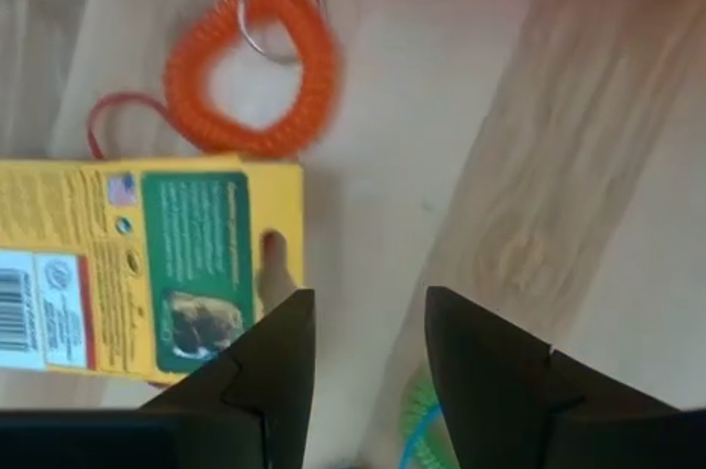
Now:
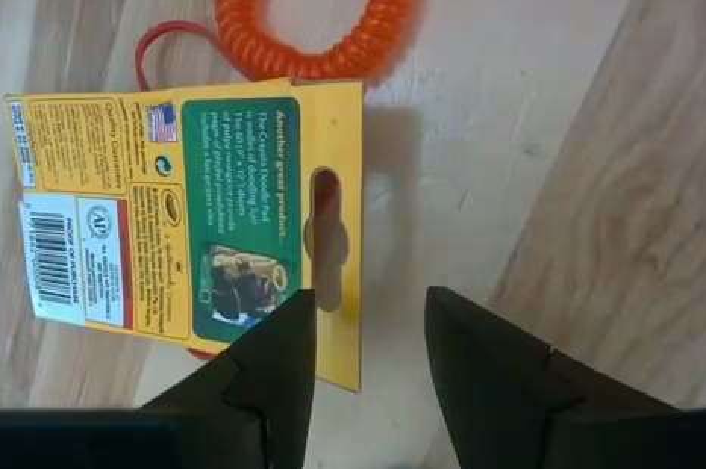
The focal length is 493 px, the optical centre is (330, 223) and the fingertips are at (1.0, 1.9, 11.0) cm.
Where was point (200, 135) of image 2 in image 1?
[159, 200]
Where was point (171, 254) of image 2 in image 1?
[133, 301]
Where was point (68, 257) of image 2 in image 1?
[25, 308]
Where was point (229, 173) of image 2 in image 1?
[187, 232]
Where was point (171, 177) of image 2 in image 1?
[132, 236]
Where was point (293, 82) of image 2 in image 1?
[241, 159]
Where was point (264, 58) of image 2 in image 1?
[211, 132]
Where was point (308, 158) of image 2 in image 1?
[257, 220]
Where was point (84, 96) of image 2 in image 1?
[41, 163]
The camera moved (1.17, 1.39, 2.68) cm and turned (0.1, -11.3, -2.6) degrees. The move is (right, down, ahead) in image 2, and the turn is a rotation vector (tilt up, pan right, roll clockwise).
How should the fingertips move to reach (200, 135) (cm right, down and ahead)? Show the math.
Same point in image 1: (159, 200)
Lens distortion: small
Corrected for the turn = (159, 200) rotated by (-0.1, 11.3, 2.6) degrees = (263, 197)
Disparity in x = 263 − 200 = 63 px
Pixels from centre = 263 − 330 = -67 px
Depth = (focal length × move right − pixels from centre × move ahead) / disparity = (493 × 1.17 − (-67) × 2.68) / 63 = (576.81 − (-179.56)) / 63 = 756.37 / 63 = 12.0 cm
Right of the camera = (x − centre x) × depth / focal length = (200 − 330) × 12.0 / 493 = -3.2 cm
Down from the camera = (y − centre y) × depth / focal length = (135 − 223) × 12.0 / 493 = -2.1 cm
From the fingertips = (right, down, depth) − fingertips = (-3.2, -2.1, 12.0) − (1.0, 1.9, 11.0) = (-4.2, -4.0, 1.0) cm
Between the fingers? no
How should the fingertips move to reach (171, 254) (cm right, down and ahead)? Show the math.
Same point in image 1: (133, 301)
Lens distortion: small
Corrected for the turn = (133, 301) rotated by (-0.1, 11.3, 2.6) degrees = (236, 291)
Disparity in x = 236 − 171 = 65 px
Pixels from centre = 236 − 330 = -94 px
Depth = (focal length × move right − pixels from centre × move ahead) / disparity = (493 × 1.17 − (-94) × 2.68) / 65 = (576.81 − (-251.92)) / 65 = 828.73 / 65 = 12.7 cm
Right of the camera = (x − centre x) × depth / focal length = (171 − 330) × 12.7 / 493 = -4.1 cm
Down from the camera = (y − centre y) × depth / focal length = (254 − 223) × 12.7 / 493 = 0.8 cm
From the fingertips = (right, down, depth) − fingertips = (-4.1, 0.8, 12.7) − (1.0, 1.9, 11.0) = (-5.1, -1.1, 1.7) cm
Between the fingers? no
